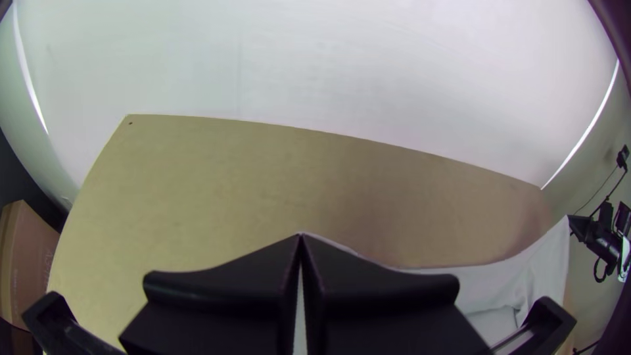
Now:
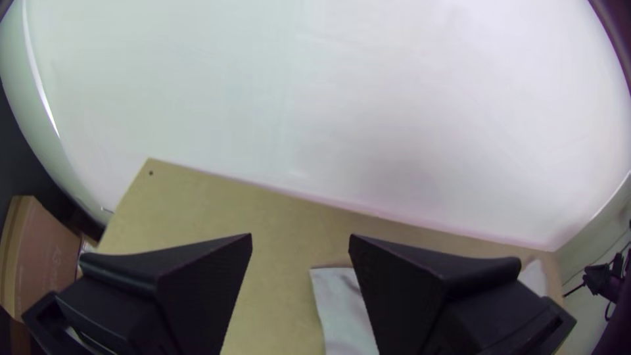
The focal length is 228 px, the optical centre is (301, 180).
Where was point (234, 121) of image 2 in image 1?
[199, 63]
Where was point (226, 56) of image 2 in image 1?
[192, 14]
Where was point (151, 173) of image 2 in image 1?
[130, 123]
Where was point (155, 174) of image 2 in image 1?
[134, 124]
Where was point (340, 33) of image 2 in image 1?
out of view
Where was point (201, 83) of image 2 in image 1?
[174, 37]
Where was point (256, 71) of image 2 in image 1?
[213, 20]
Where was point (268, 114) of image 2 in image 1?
[224, 52]
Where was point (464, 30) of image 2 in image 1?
out of view
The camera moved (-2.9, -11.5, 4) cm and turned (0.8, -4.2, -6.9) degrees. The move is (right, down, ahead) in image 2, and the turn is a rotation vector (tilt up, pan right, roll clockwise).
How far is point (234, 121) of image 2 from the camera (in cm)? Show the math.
In image 1: (199, 63)
Lens distortion: too large to triangulate
Estimated depth ≈ 25.1 cm
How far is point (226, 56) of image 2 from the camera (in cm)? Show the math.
In image 1: (192, 14)
Lens distortion: too large to triangulate
Estimated depth ≈ 19.3 cm
